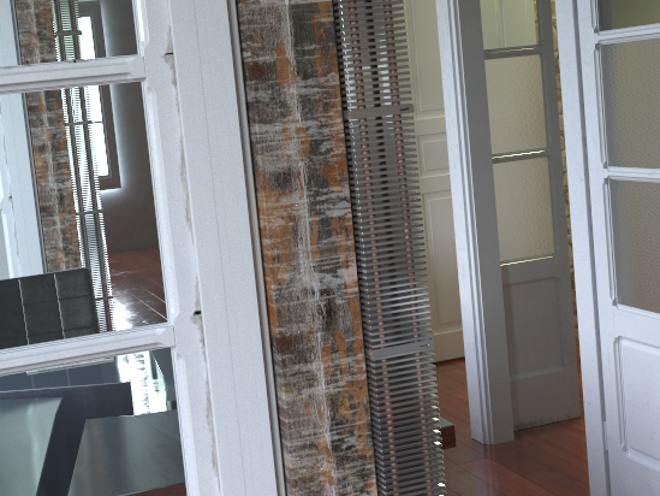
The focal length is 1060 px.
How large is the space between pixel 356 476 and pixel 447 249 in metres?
4.00

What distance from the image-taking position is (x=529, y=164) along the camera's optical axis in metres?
4.57

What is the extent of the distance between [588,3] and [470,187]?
1.08m

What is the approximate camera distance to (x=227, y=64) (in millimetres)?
1680

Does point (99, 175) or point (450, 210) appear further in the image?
point (450, 210)

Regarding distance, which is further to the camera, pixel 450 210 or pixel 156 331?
pixel 450 210

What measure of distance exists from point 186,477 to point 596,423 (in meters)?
2.31

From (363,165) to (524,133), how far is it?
9.54 feet

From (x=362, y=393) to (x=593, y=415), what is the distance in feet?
7.06

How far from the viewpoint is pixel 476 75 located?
14.1ft

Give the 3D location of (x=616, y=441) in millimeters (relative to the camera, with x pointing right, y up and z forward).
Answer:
(949, -642, 3691)

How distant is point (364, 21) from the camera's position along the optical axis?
177cm

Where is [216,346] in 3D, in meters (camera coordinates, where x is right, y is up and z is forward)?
(-0.18, -0.16, 1.72)

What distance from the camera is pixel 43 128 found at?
1.61m

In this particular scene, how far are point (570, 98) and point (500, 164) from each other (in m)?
0.93

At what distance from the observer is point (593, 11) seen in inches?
136

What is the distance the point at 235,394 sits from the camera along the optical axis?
5.72 ft

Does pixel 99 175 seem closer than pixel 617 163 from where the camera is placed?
Yes

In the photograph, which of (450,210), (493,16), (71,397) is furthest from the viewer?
(450,210)

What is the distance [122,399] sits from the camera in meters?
1.70

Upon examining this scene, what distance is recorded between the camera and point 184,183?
168cm

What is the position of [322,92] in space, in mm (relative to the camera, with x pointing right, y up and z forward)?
(-12, 254, 1734)

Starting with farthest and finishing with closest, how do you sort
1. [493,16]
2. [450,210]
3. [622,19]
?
[450,210]
[493,16]
[622,19]
